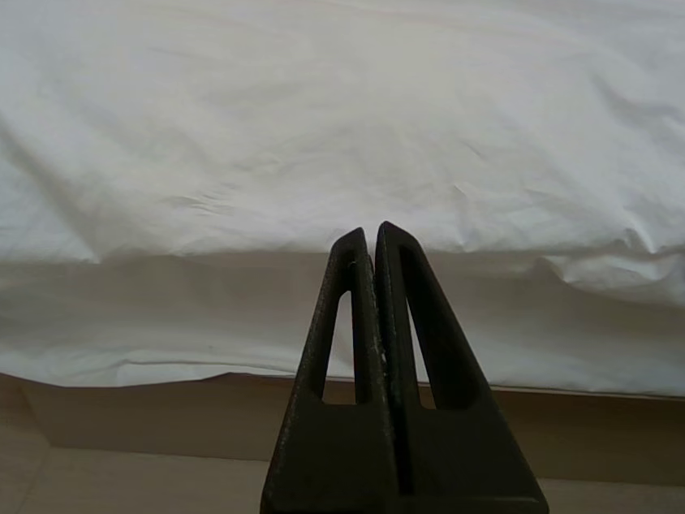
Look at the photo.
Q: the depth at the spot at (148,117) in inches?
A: 15.5 inches
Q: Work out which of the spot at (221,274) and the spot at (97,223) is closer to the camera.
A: the spot at (97,223)
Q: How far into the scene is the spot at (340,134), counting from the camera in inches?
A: 15.8 inches
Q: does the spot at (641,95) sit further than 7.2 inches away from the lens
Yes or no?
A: yes
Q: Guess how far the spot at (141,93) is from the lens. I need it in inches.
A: 15.8 inches
